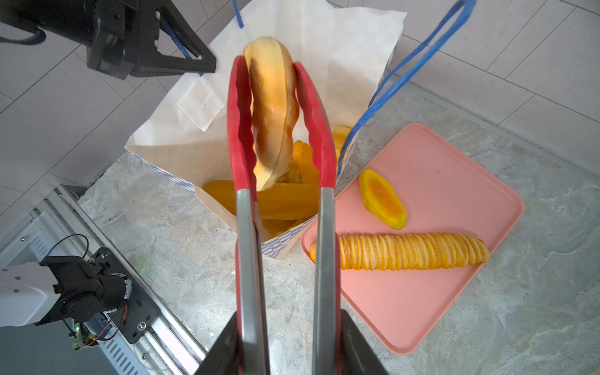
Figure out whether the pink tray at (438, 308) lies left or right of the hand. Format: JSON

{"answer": "right"}

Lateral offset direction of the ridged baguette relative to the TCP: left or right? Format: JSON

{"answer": "right"}

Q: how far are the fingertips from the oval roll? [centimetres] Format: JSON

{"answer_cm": 35.9}

